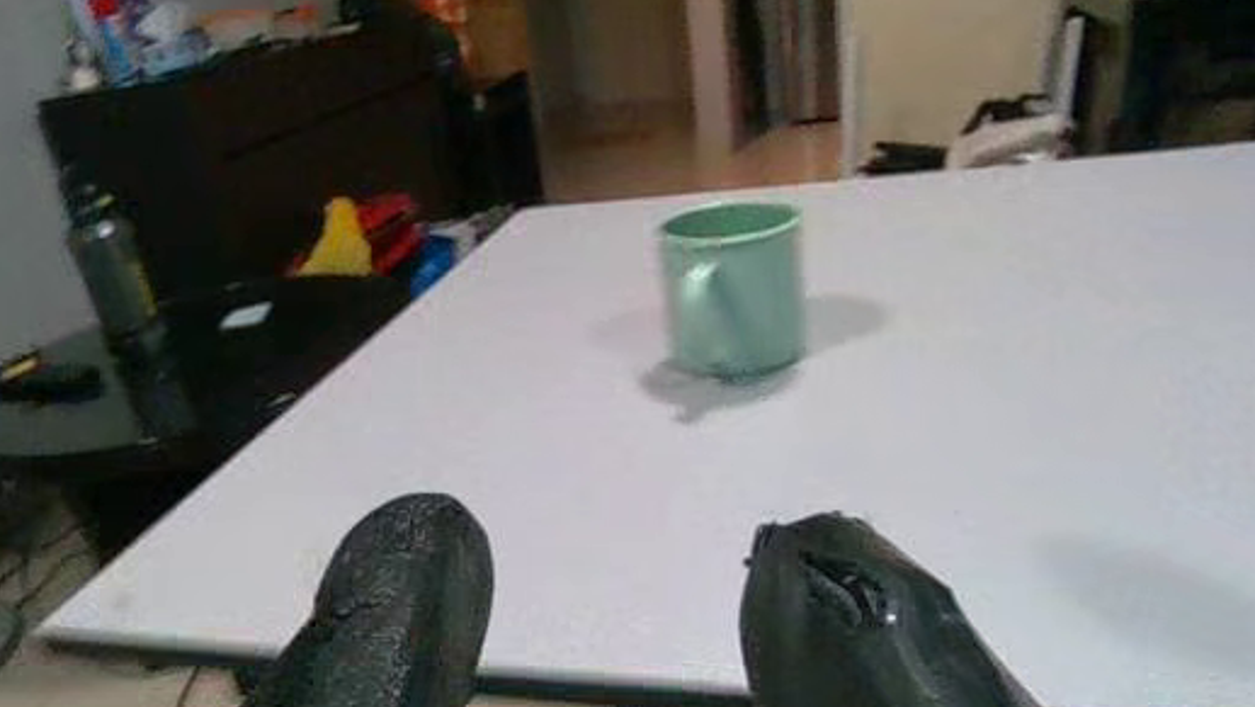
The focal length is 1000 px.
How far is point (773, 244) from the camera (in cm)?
49.7
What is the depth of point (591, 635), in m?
0.354
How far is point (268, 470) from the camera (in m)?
0.537
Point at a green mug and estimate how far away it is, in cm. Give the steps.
Position in the image: (734, 290)
Edges: (665, 295), (803, 287)
Apparent size = √((803 - 665)² + (295 - 287)²) = 138 px
Physical size ≈ 7.1 cm
Depth = focal length · physical size / apparent size = 1000 · 7.1 / 138 = 51.4 cm
